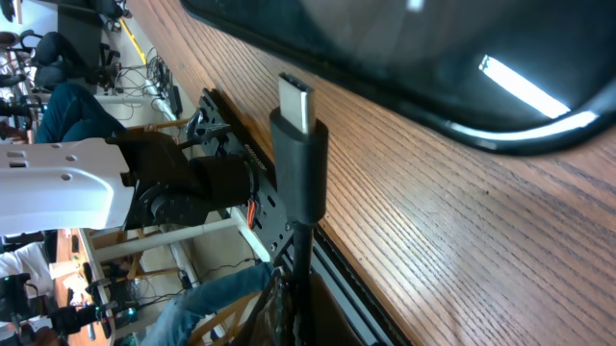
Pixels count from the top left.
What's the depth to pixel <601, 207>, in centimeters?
18.1
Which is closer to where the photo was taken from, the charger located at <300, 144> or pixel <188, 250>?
charger located at <300, 144>
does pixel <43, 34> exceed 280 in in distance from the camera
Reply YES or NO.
NO.
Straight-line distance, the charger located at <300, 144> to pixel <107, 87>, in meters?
3.651
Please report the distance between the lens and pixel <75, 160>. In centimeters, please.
23.0
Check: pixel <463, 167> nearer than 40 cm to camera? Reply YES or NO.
YES.
